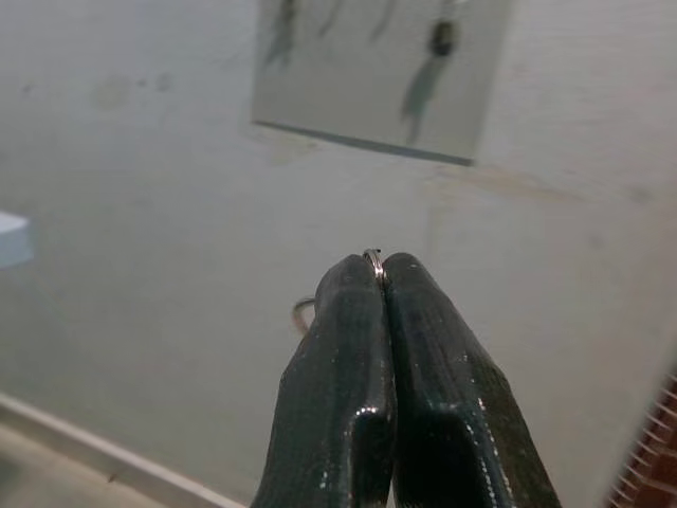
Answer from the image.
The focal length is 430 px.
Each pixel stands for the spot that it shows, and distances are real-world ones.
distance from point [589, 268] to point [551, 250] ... 4.7 cm
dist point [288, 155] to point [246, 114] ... 7.9 cm
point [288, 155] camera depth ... 58.5 cm
